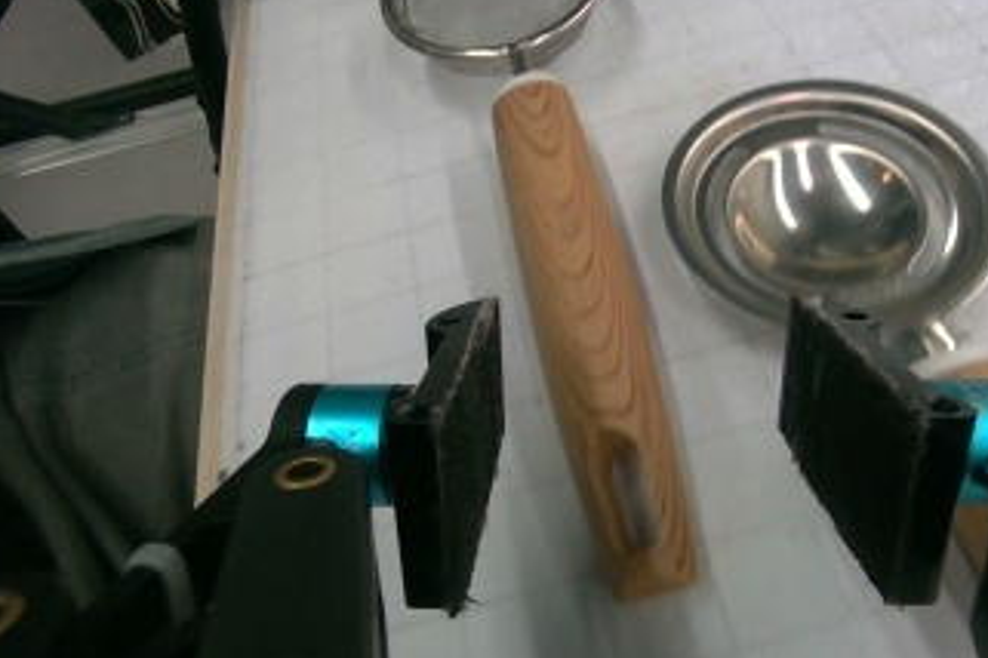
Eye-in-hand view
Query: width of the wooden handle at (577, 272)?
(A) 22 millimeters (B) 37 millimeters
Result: A
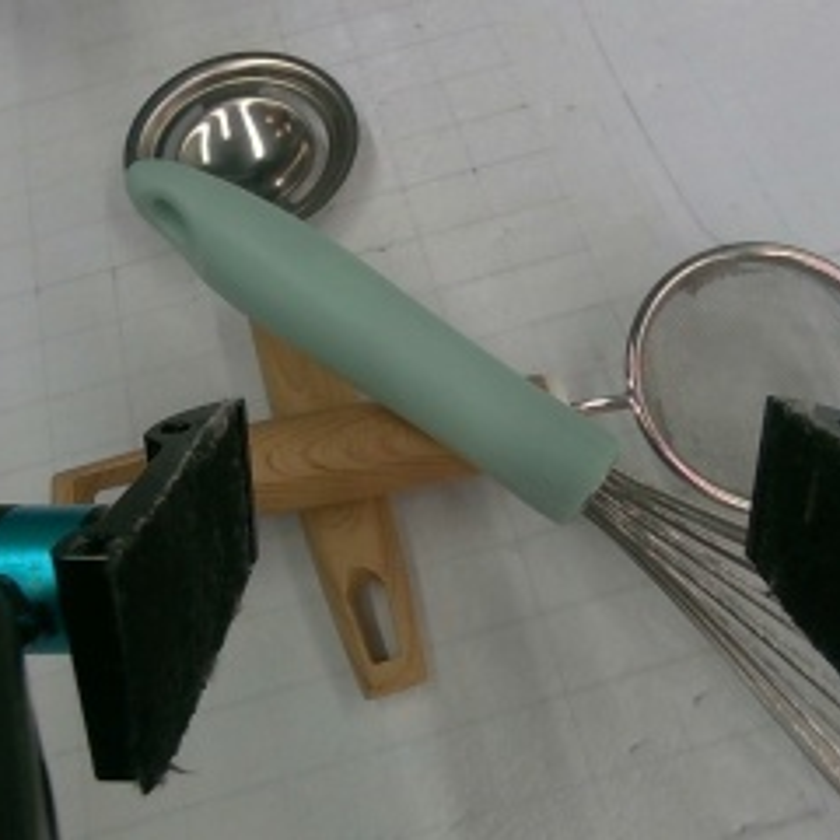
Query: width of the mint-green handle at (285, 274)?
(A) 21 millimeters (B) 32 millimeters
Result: A
